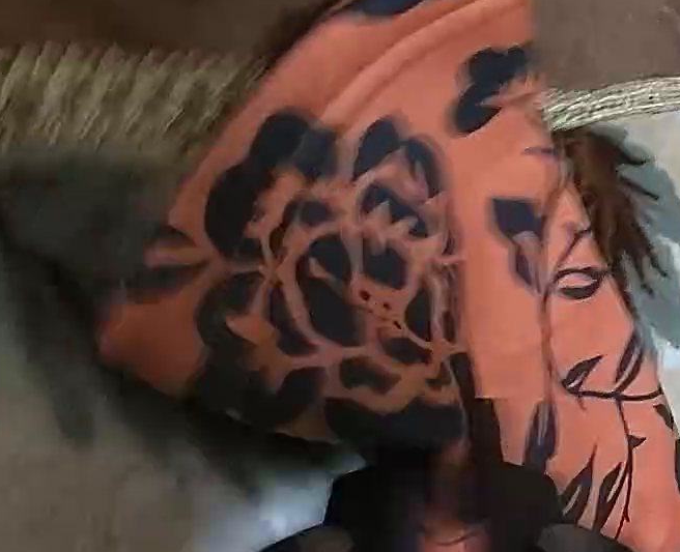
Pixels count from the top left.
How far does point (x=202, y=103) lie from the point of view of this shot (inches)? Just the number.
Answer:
4.0
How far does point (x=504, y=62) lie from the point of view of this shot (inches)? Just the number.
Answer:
4.4
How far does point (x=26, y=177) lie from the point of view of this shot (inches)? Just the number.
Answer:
3.3
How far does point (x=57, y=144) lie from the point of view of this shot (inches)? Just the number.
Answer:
3.4
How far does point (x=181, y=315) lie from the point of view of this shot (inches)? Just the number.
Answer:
3.7
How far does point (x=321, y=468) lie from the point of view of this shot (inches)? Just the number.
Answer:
4.4
